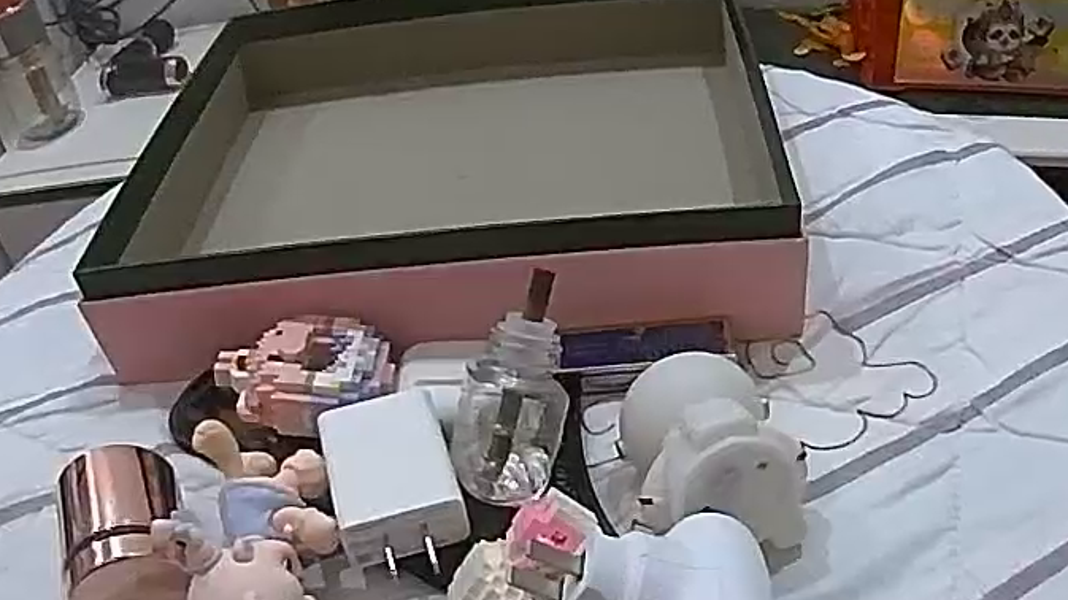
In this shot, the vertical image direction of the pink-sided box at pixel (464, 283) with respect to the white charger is up.
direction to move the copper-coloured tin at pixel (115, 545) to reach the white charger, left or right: right
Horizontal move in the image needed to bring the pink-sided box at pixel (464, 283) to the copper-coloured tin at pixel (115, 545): left.
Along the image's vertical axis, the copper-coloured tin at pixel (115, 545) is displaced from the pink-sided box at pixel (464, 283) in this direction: down.
